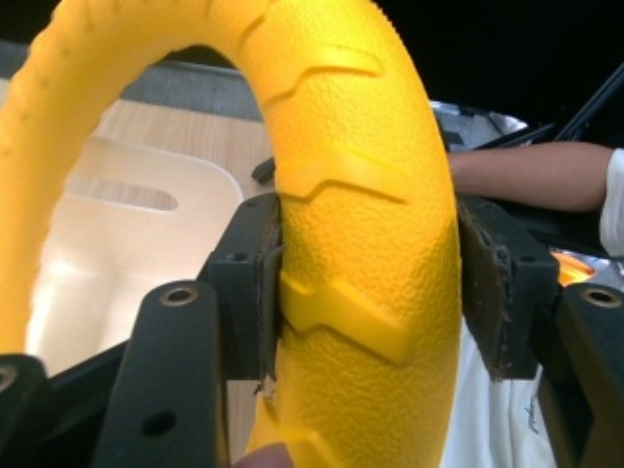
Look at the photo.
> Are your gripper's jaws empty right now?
No, they are holding something yellow.
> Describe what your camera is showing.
A black gripper holds a thick, curved yellow object with a textured, tread-like surface, with a pale plastic bin on a wood-grain surface behind it and a person's arm on the right.
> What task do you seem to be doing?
Picking up or moving a curved yellow object
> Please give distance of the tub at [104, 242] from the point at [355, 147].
roughly 32.6 cm
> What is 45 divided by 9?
Five
